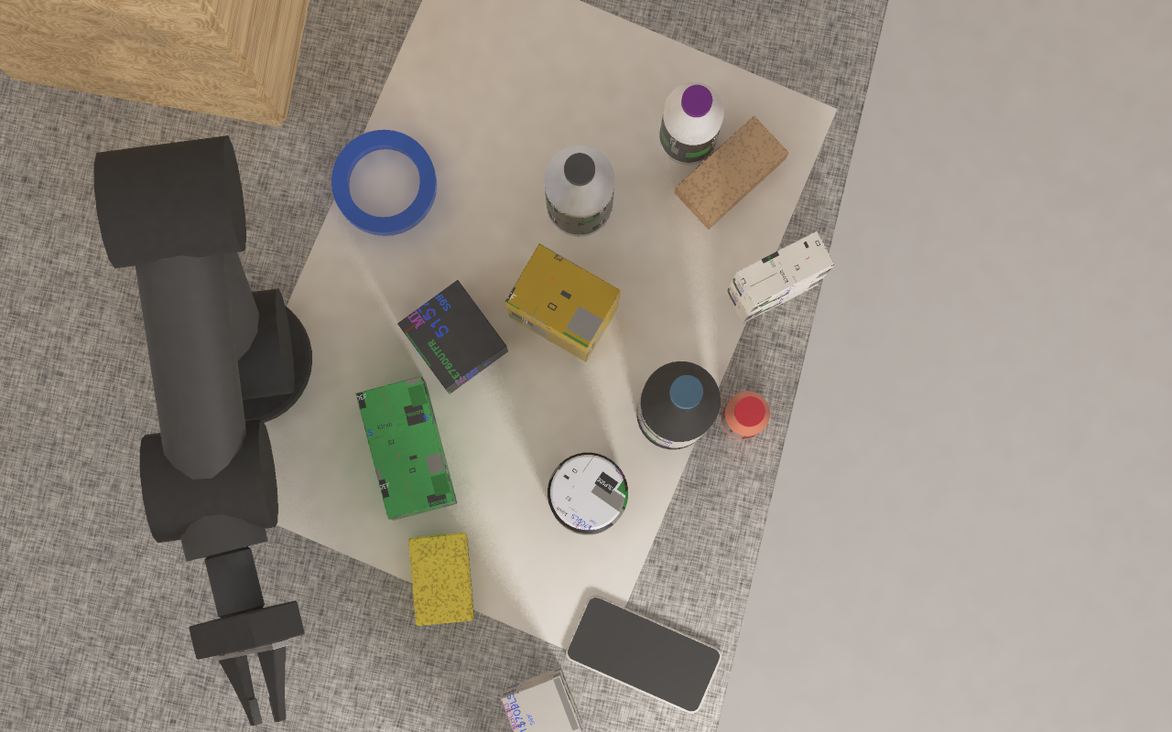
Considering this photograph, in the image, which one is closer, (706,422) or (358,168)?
(706,422)

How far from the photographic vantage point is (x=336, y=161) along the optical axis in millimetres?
2342

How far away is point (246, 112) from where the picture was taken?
7.607ft

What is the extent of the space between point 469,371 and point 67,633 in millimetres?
499

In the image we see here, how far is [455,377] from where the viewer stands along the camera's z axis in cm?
228.4

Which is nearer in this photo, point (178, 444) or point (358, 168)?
point (178, 444)

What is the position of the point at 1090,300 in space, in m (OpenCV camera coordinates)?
(0.694, -0.090, 3.098)

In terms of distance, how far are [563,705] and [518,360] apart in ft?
1.308

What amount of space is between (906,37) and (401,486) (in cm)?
122.1

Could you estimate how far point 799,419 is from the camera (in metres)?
3.082

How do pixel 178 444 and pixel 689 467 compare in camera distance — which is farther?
pixel 689 467

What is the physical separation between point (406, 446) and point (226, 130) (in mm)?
399

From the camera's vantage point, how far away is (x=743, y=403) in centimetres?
223.9

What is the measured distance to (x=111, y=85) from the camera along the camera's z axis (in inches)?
90.73

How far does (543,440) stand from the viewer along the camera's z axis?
2.342 meters

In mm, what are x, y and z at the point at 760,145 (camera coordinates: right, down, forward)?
(180, -228, 2327)

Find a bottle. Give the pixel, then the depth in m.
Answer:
(690, 123), 2.209 m

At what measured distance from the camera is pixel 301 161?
2.367 meters
